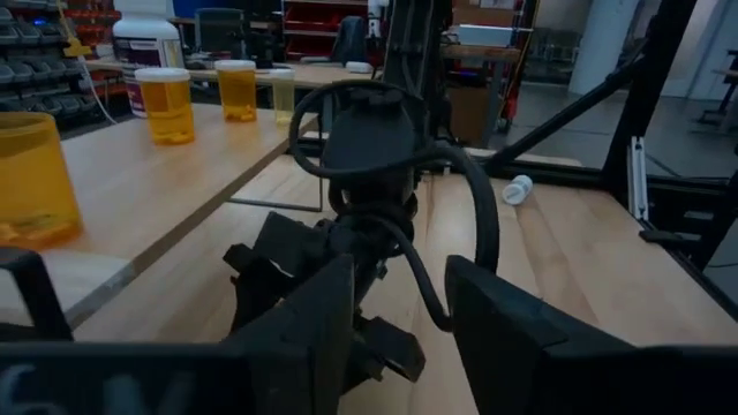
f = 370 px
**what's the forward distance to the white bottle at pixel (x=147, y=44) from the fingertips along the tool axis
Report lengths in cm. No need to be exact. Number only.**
34

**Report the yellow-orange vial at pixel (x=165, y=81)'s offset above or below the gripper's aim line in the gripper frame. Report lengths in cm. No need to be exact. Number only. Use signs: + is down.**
-5

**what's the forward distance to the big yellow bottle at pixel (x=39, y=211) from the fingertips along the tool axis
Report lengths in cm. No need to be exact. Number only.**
9

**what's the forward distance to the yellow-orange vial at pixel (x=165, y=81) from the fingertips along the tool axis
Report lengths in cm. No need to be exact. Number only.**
26

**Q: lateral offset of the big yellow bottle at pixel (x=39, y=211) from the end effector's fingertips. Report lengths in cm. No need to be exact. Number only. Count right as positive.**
-19

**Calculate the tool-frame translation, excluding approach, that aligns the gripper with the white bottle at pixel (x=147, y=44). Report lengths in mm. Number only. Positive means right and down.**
(-255, -89)

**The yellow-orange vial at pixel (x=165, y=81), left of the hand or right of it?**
left

